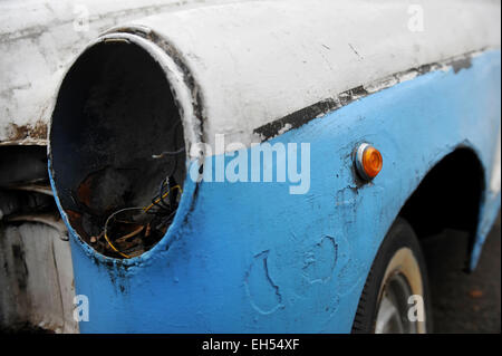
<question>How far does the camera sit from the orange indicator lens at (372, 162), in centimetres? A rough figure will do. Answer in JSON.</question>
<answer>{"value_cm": 100}</answer>
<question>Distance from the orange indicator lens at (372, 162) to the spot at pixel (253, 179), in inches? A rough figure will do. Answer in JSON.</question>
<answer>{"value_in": 8}</answer>
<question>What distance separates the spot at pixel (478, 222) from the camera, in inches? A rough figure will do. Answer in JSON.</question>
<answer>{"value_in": 57}</answer>
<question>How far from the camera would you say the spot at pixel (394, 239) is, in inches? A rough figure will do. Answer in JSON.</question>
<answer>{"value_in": 46}</answer>
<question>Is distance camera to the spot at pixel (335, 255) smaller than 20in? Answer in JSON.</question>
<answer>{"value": false}</answer>
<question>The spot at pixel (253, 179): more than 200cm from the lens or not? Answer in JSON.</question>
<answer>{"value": false}</answer>
